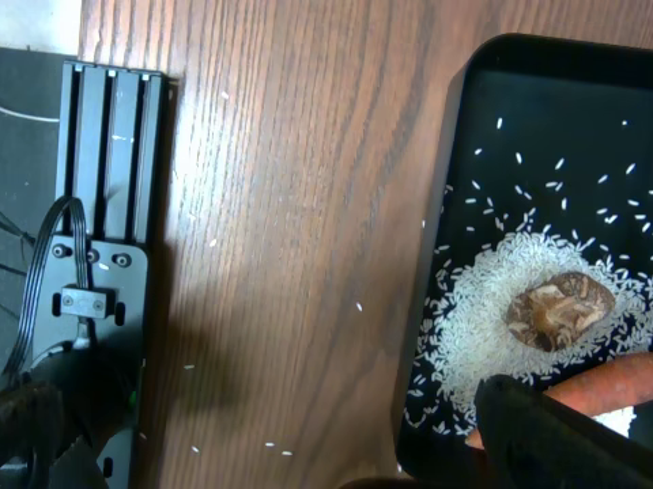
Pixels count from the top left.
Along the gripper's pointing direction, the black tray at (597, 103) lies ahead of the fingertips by 21 centimetres.
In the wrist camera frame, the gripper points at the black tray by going up.
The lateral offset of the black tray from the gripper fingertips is 20 centimetres to the right.
